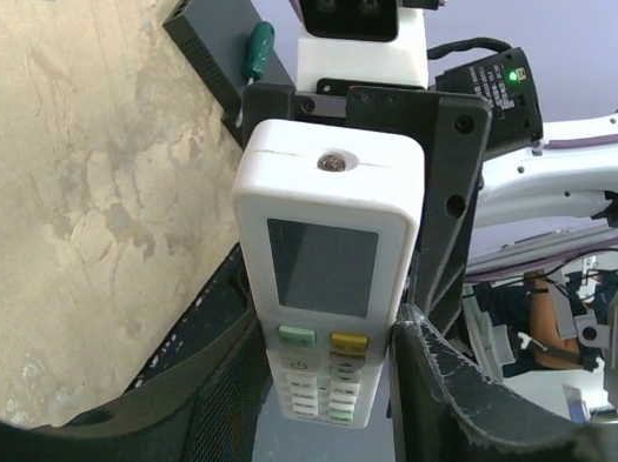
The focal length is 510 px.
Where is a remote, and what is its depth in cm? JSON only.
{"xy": [327, 185], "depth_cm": 8.9}
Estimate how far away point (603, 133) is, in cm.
40.9
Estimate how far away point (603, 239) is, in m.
0.750
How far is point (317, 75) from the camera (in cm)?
22.6
